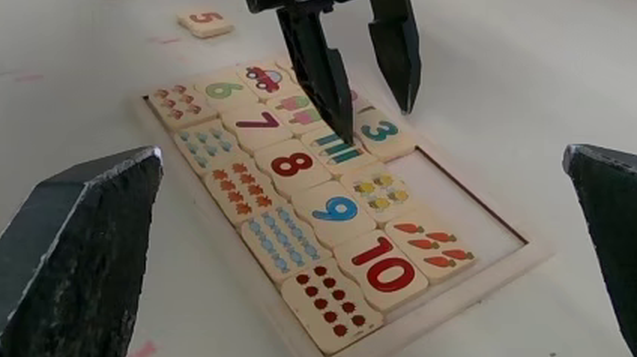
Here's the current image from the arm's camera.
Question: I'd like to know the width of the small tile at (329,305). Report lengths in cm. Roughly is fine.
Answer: 3

